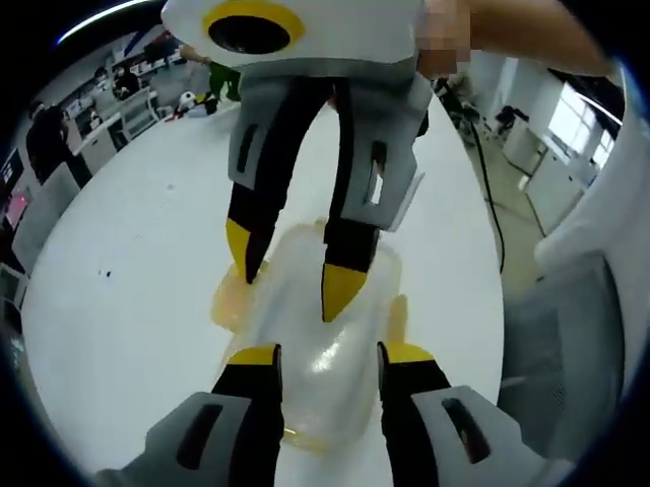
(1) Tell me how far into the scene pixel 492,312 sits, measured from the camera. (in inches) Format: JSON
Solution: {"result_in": 8.7}
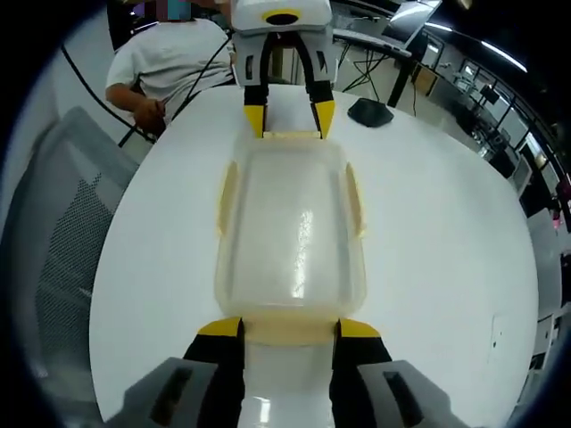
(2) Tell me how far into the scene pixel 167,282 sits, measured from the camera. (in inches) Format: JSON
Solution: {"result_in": 5.8}
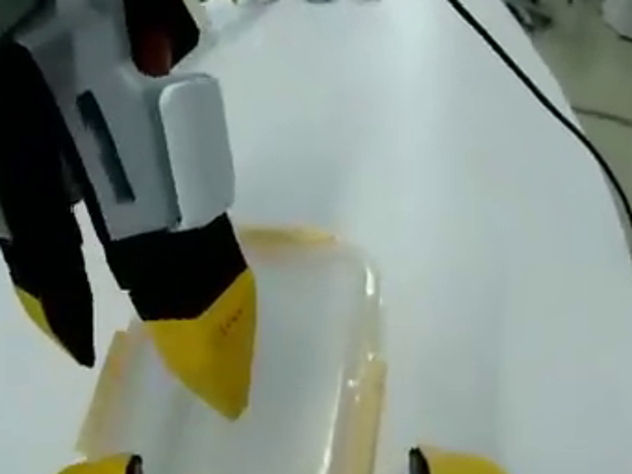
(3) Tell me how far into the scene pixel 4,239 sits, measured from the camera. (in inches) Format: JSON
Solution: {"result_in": 4.2}
